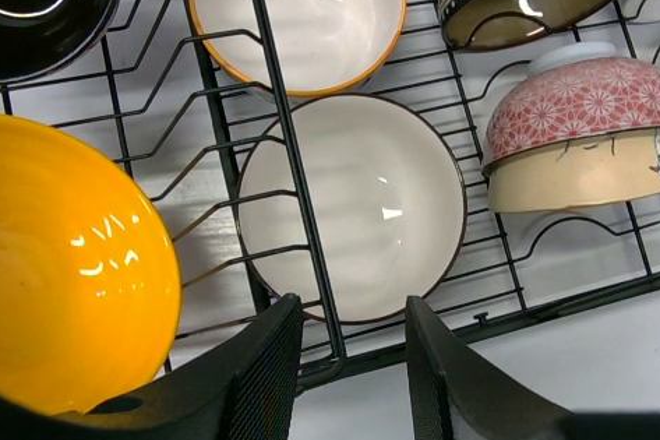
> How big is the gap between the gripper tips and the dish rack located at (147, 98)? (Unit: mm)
263 millimeters.
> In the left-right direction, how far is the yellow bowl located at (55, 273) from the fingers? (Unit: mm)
132 millimeters left.
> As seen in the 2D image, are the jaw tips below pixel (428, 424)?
No.
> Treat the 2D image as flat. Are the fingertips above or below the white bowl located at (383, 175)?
Below.
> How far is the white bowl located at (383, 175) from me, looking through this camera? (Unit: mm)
309 millimeters.
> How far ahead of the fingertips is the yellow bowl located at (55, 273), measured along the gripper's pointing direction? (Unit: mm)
55 millimeters.
